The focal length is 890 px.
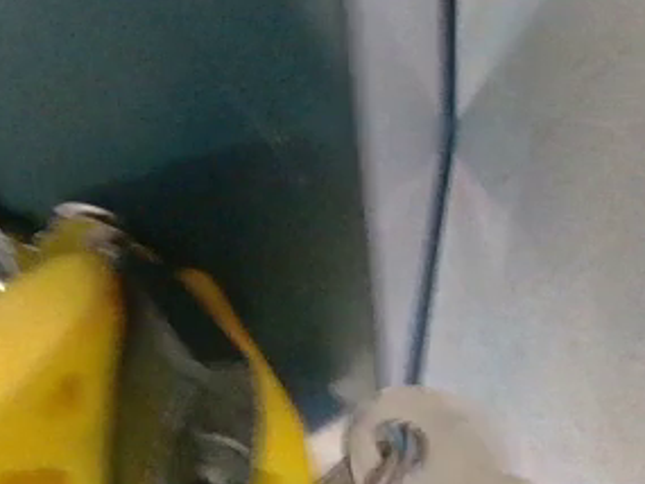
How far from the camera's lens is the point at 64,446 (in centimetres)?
10.6

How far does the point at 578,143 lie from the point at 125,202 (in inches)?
4.87

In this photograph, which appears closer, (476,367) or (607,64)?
(607,64)

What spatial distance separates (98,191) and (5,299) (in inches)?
0.76

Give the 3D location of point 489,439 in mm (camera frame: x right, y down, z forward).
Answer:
(47, 56, 251)

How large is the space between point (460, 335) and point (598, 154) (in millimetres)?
83

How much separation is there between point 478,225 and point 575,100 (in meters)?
0.06

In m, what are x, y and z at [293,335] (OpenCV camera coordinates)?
(-0.005, 0.015, 0.140)

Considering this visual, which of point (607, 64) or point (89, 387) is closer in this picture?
point (89, 387)

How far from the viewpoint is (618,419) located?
0.644ft

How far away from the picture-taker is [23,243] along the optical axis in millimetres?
130

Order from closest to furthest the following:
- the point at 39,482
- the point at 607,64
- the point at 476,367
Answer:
the point at 39,482
the point at 607,64
the point at 476,367

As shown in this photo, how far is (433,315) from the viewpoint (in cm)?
28.4

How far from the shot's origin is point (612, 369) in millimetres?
199

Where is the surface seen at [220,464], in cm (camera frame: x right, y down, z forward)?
(-1.2, 2.6, 10.2)

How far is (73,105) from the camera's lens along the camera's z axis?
0.11 m

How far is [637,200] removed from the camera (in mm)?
190

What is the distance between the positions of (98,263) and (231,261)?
0.02 metres

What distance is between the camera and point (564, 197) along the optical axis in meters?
0.22

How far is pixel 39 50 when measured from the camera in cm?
10.8

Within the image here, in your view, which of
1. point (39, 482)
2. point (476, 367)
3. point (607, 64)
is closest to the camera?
point (39, 482)

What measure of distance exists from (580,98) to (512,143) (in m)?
0.03
